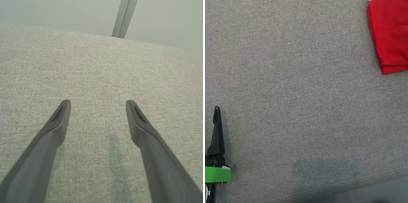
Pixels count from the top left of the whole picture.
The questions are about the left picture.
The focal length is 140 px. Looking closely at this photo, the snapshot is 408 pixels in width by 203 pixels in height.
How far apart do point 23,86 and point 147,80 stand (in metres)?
0.154

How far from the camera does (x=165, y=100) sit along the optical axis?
0.175 metres

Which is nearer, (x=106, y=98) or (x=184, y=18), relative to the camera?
(x=106, y=98)

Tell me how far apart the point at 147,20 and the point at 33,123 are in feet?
2.280

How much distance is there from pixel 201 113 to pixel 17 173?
0.200 m

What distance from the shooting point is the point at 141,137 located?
0.084m

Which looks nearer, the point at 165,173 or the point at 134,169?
the point at 165,173

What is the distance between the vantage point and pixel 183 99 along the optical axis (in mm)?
184

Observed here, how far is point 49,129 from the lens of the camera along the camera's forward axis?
0.079m

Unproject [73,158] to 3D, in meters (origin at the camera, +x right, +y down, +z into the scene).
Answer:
(-0.020, 0.042, 0.102)

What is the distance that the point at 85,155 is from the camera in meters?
0.105

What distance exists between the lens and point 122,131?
12.7 cm

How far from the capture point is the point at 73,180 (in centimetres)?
9.3

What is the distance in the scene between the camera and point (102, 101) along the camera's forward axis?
0.479 feet

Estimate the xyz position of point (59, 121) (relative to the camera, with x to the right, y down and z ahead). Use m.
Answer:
(-0.026, 0.013, 0.085)

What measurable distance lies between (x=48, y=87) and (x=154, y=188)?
0.404 feet

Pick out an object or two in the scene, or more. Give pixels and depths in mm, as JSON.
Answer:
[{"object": "grey post", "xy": [123, 18], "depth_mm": 590}]

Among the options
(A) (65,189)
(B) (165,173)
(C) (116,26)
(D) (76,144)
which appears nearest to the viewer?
(B) (165,173)
